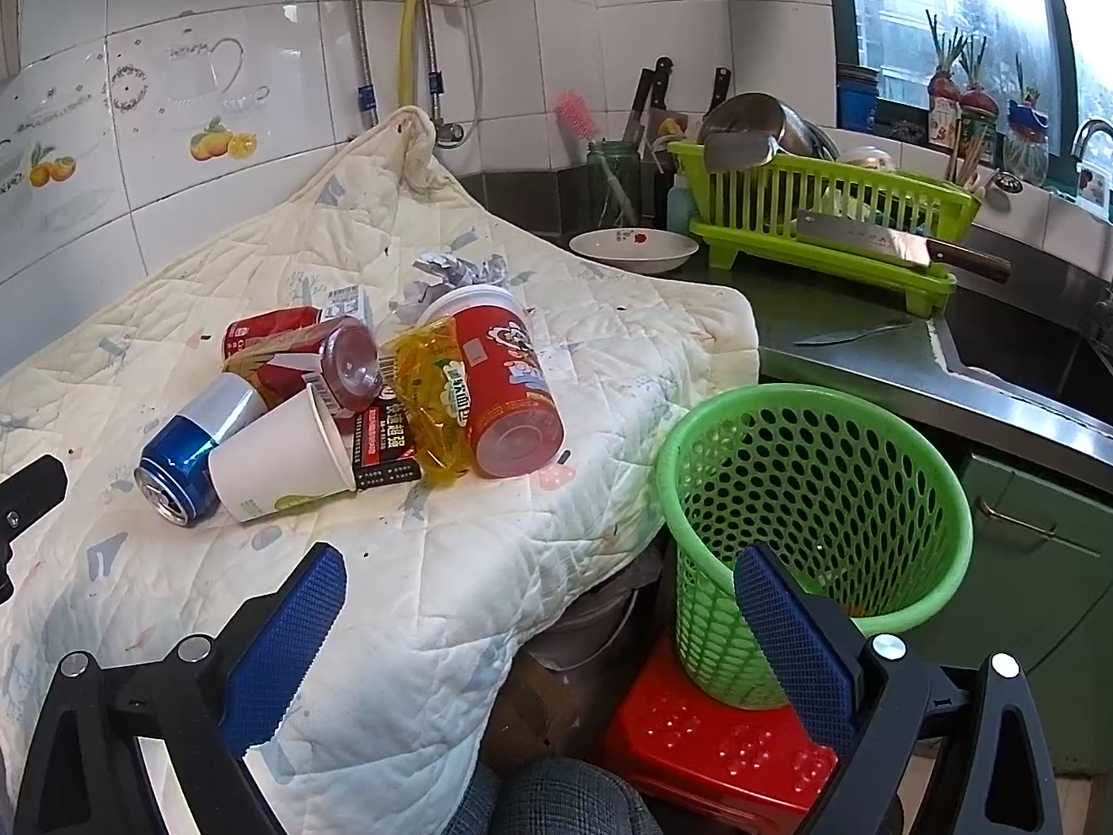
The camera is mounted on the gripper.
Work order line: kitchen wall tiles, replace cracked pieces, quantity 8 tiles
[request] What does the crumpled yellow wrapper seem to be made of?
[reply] It seems to be made of thin, see-through plastic.
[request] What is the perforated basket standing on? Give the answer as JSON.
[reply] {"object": "perforated basket", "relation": "on", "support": "red stool"}
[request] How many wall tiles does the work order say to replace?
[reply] The work order says to replace 8 tiles.
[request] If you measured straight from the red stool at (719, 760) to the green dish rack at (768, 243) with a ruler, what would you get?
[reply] Approximately 61.0 cm
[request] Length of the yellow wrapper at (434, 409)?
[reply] Approximately 10.0 cm
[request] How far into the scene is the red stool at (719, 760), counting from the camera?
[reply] Approximately 35.9 cm
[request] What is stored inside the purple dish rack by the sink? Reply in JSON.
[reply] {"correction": "The dish rack is green, not purple", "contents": "a metal pan or pot and other kitchen items"}
